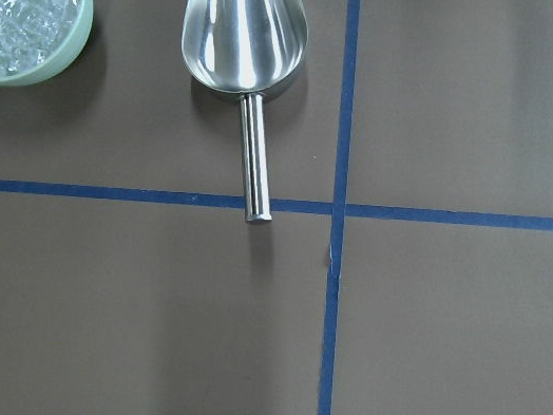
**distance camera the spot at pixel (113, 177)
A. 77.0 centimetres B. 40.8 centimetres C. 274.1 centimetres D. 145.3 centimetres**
B

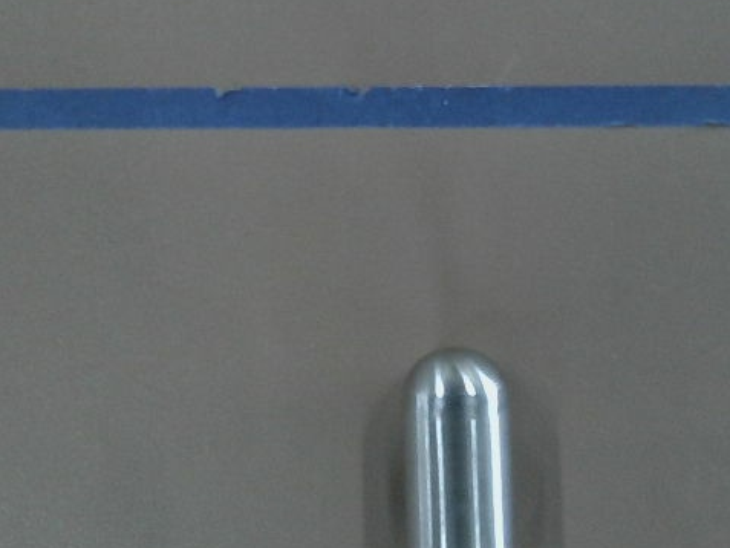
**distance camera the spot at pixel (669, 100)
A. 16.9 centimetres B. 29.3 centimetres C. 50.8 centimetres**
A

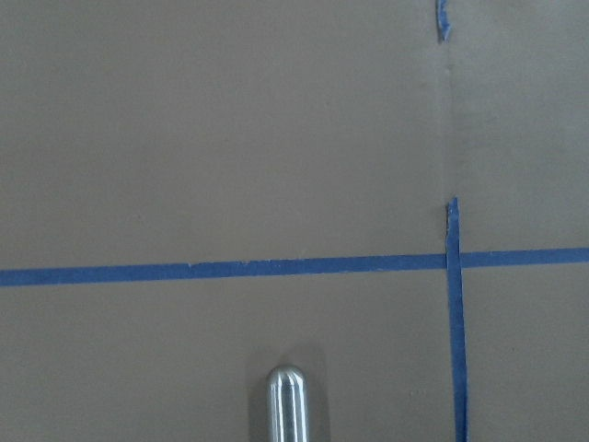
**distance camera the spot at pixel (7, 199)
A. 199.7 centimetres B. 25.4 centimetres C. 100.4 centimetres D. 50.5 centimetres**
B

